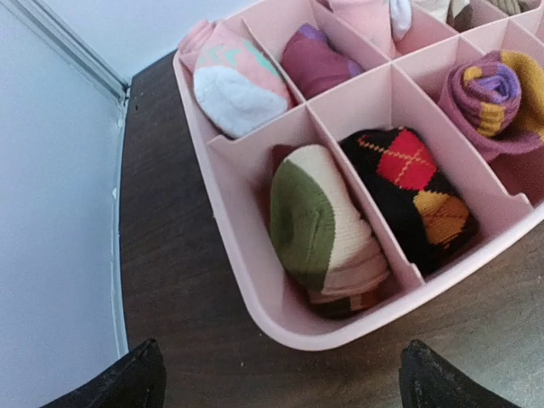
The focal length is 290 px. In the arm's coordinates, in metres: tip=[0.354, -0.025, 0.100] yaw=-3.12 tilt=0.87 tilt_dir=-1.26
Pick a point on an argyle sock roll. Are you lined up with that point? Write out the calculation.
Argyle sock roll: pixel (431, 223)
Going straight down, the gripper lands at: (326, 344)
Offset right in the image ≈ 0.068 m
Offset up in the image ≈ 0.062 m
Image right, in the arm's axes = (cos(yaw), sin(yaw)) = (cos(-3.12), sin(-3.12)) = (-1.000, -0.022)
Image up, in the arm's axes = (-sin(yaw), cos(yaw)) = (0.022, -1.000)
Move = offset right · image right + offset up · image up = 0.068 · (-1.000, -0.022) + 0.062 · (0.022, -1.000) = (-0.067, -0.063) m
Target = tip + move = (0.354, -0.025) + (-0.067, -0.063) = (0.287, -0.088) m
Distance to move = √((-0.067)² + (-0.063)²) = 0.092 m
Lined up (within 0.02 m)? 0.092 ≥ 0.02, so no
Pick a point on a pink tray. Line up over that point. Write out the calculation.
Pink tray: pixel (503, 191)
Going straight down, the gripper lands at: (326, 344)
Offset right in the image ≈ 0.098 m
Offset up in the image ≈ 0.061 m
Image right, in the arm's axes = (cos(yaw), sin(yaw)) = (cos(-3.12), sin(-3.12)) = (-1.000, -0.022)
Image up, in the arm's axes = (-sin(yaw), cos(yaw)) = (0.022, -1.000)
Move = offset right · image right + offset up · image up = 0.098 · (-1.000, -0.022) + 0.061 · (0.022, -1.000) = (-0.097, -0.063) m
Target = tip + move = (0.354, -0.025) + (-0.097, -0.063) = (0.257, -0.088) m
Distance to move = √((-0.097)² + (-0.063)²) = 0.116 m
Lined up before the move (within 0.02 m)? 0.116 ≥ 0.02, so no
